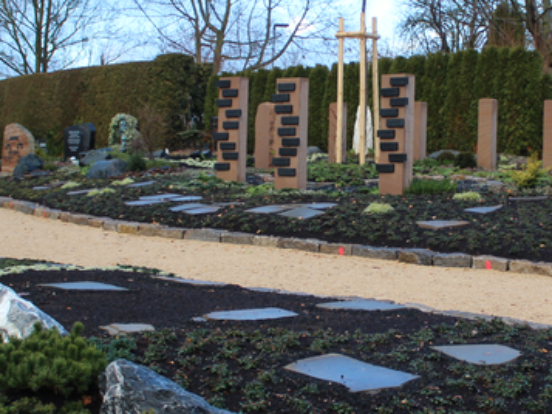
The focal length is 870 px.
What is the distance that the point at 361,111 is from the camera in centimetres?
1784

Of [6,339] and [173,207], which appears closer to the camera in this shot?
[6,339]

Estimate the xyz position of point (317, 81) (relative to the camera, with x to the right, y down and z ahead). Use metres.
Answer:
(1.15, -3.44, 23.62)

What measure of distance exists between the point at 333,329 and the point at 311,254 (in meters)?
4.51

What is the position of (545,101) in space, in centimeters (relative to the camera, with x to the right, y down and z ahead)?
(571, -225, 1800)

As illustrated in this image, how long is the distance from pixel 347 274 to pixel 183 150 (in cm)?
1510

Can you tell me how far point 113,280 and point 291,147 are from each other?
270 inches

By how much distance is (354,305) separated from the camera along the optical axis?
19.9 feet

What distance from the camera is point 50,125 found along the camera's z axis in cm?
2677

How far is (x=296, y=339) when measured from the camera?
182 inches

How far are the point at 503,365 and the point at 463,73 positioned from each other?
655 inches

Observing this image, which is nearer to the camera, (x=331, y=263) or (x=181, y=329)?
(x=181, y=329)

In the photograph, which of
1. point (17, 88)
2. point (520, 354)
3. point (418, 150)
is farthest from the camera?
point (17, 88)

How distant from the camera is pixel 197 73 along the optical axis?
77.0ft

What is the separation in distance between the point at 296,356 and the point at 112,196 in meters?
9.73

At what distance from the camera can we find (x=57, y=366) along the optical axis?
3566mm

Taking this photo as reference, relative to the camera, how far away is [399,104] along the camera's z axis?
41.0ft

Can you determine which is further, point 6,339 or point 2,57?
point 2,57

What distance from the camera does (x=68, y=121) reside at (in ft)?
86.6

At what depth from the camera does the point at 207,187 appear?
14.2 meters

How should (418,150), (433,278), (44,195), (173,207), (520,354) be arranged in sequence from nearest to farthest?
(520,354) < (433,278) < (173,207) < (44,195) < (418,150)

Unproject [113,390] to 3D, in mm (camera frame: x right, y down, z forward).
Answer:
(-606, 689, 3363)

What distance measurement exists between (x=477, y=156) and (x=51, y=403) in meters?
15.4
